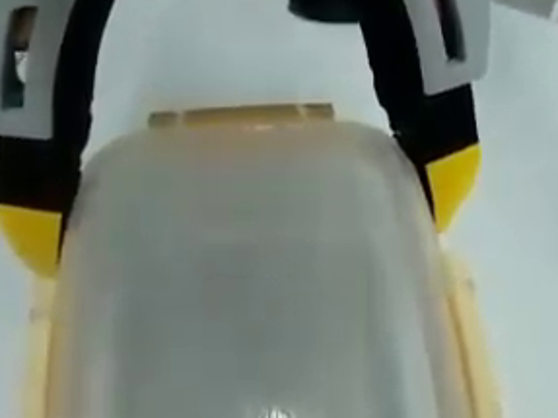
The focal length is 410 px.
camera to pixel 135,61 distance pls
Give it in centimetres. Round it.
Roughly 29 centimeters.

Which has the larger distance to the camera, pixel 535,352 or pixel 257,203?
Pixel 535,352.

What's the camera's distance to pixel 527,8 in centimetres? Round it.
Roughly 245 centimeters.

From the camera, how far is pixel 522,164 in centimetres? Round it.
Roughly 24 centimeters.

